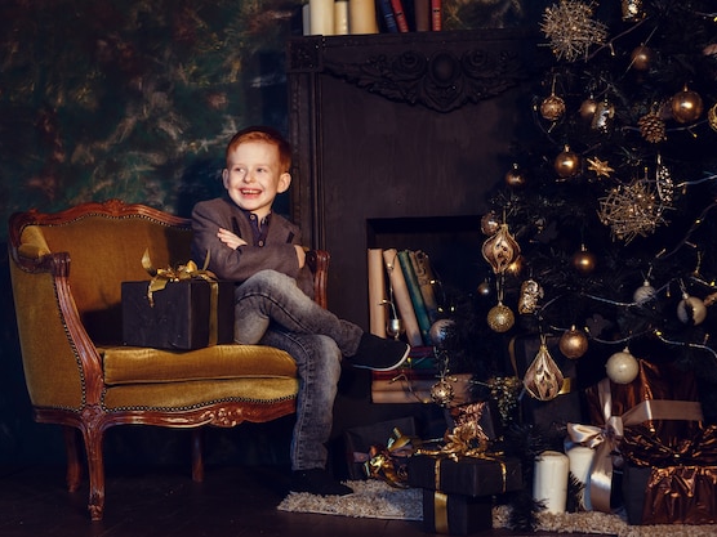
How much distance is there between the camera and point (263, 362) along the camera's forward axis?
11.5 ft

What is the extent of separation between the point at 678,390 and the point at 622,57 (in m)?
1.11

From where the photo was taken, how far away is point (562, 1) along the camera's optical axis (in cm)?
356

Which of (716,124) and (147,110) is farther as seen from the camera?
(147,110)

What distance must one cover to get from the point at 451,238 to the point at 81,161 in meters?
1.60

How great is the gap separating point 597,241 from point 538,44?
0.75 m

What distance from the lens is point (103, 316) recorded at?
3946 mm

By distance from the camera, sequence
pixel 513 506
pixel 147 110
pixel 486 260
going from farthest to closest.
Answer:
1. pixel 147 110
2. pixel 486 260
3. pixel 513 506

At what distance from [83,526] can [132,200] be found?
1743 mm

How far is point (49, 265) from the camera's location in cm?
339

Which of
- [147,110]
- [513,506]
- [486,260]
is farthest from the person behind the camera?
[147,110]

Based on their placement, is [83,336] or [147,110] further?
[147,110]

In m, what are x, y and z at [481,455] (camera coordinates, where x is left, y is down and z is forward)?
(-0.35, 0.53, 3.03)

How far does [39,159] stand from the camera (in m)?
4.57

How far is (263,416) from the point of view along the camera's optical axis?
3.54 meters

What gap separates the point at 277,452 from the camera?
442 centimetres

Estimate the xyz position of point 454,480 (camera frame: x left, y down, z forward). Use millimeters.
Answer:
(-261, 579, 2931)

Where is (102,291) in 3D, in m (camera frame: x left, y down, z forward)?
(0.95, 0.09, 3.98)

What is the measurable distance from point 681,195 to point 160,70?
7.48 feet

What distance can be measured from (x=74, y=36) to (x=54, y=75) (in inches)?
7.3

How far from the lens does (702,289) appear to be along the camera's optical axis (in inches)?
128

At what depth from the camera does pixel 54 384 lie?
3.42m
